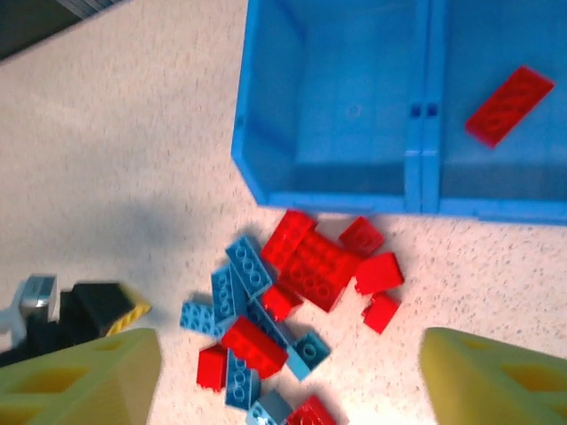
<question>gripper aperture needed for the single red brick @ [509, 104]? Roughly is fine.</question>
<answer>3 centimeters</answer>
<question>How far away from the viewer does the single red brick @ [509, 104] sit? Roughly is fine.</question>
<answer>29 centimeters</answer>
